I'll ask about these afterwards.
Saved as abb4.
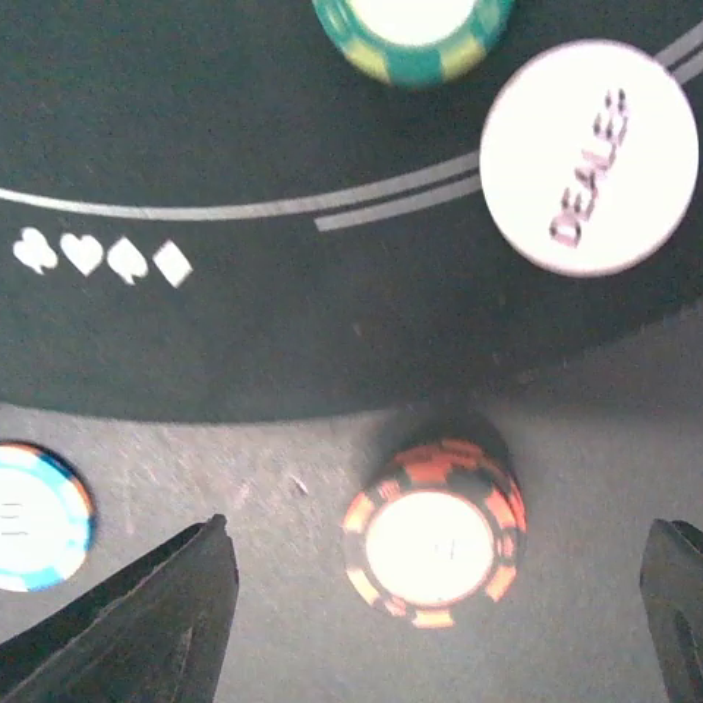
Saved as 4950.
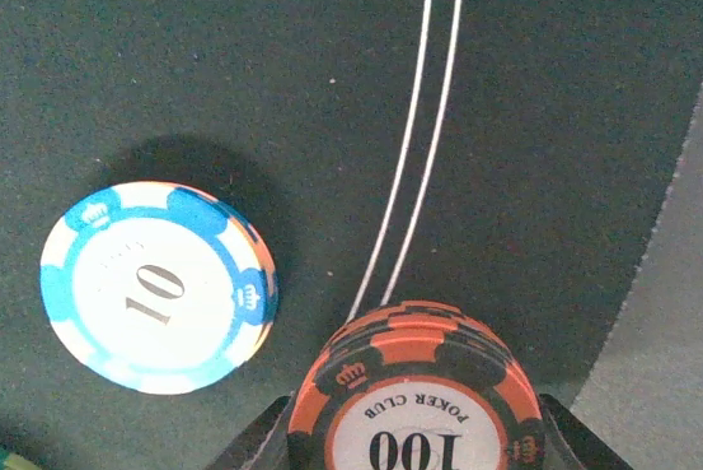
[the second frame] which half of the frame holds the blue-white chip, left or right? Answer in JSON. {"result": "left"}
